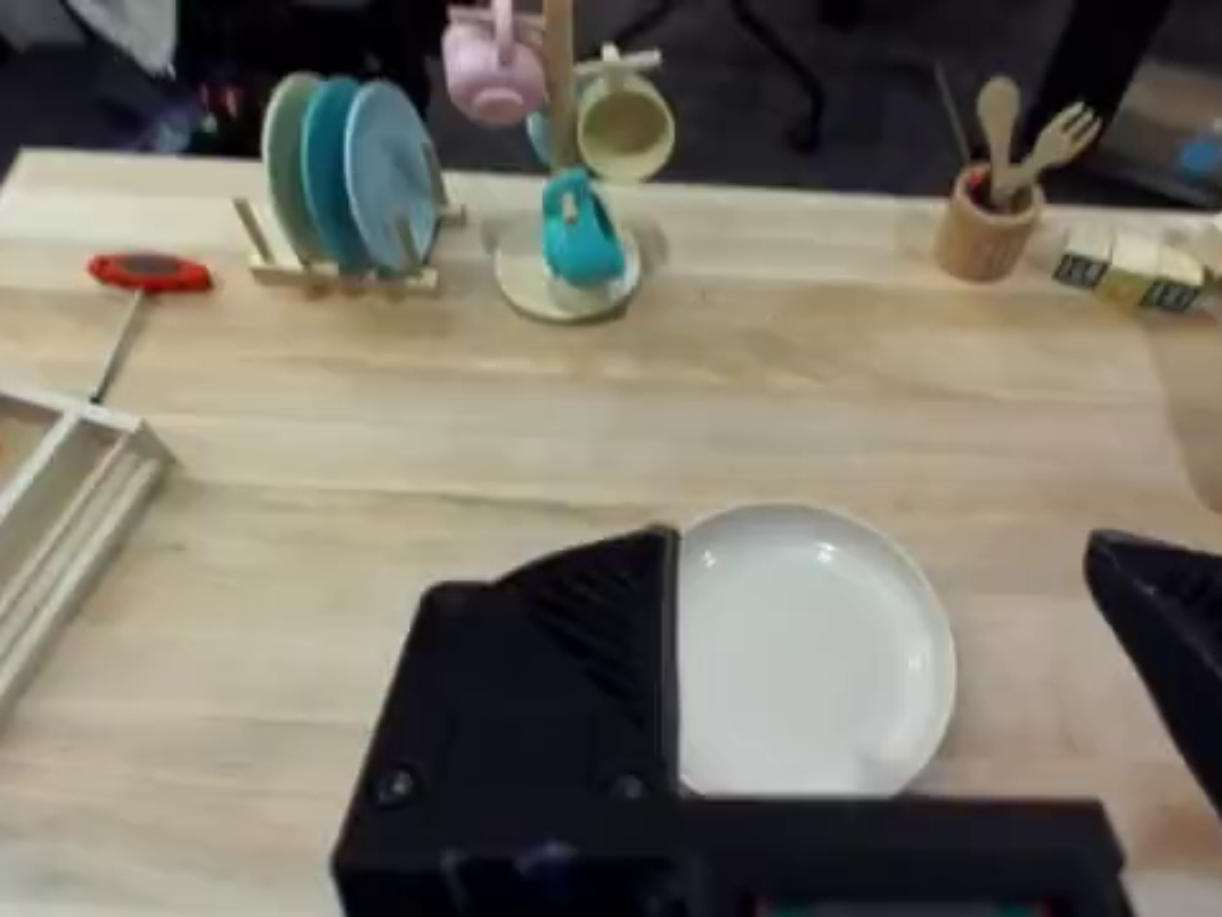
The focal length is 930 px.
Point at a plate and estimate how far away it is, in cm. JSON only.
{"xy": [388, 138], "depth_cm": 59.4}
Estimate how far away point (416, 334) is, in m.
0.619
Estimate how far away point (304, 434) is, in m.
0.575
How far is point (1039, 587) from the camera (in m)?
0.539
